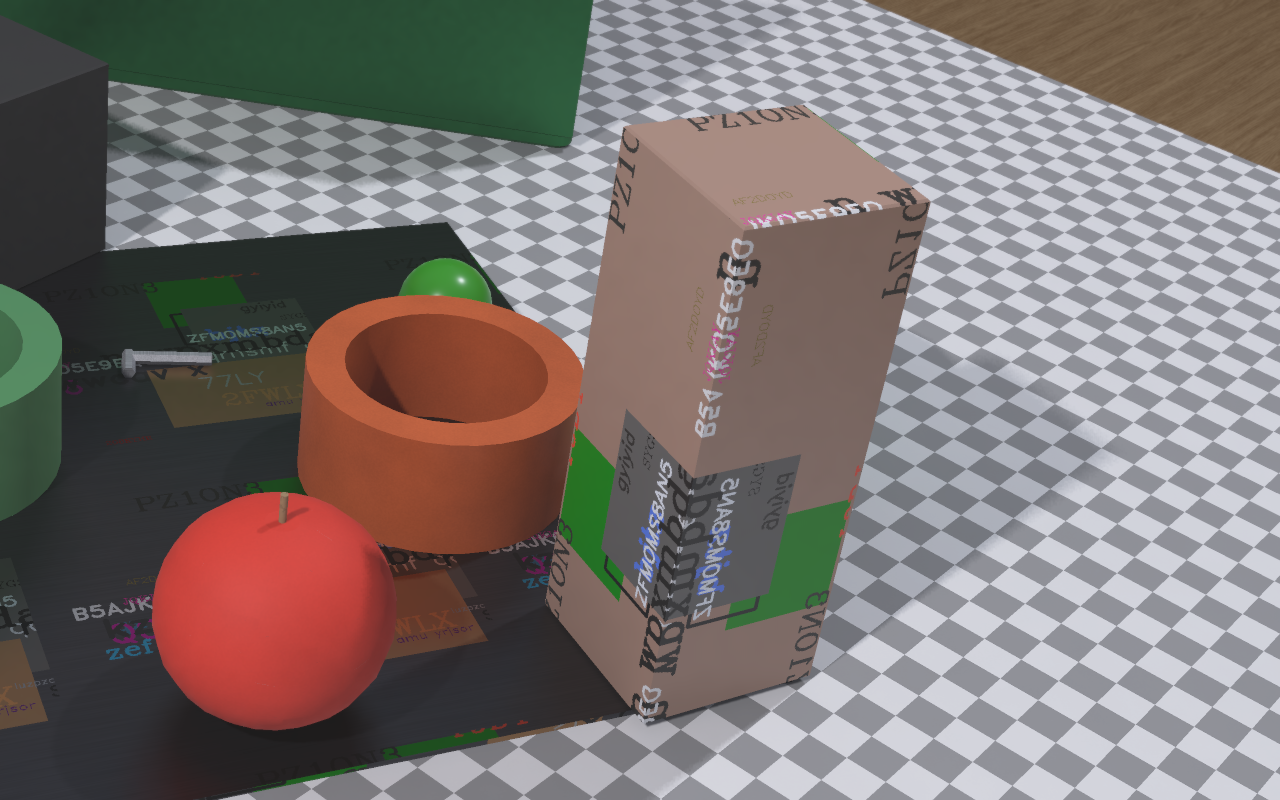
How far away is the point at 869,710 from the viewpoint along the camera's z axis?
723 millimetres

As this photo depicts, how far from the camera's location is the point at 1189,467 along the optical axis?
2.930ft

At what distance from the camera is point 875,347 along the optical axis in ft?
2.143

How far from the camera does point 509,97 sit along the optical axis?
1041 mm

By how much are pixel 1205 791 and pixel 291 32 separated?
1.879ft

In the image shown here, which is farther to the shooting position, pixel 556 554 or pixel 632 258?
pixel 556 554

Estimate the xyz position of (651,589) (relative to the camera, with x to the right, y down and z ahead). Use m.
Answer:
(0.004, 0.062, 0.675)

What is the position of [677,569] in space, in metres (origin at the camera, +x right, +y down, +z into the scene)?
(0.012, 0.054, 0.661)

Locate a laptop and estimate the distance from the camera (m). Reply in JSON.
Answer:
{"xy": [347, 56], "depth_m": 1.030}

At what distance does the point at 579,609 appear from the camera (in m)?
0.719

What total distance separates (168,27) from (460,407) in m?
0.314

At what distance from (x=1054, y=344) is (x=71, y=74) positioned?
0.454 metres

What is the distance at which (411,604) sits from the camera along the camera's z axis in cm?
73.0

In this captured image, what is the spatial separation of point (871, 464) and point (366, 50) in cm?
34.9

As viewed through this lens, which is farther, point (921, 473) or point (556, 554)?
point (921, 473)

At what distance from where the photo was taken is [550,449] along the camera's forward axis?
757mm

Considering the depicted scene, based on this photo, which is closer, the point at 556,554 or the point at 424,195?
the point at 556,554

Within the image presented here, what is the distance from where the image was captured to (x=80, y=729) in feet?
2.141
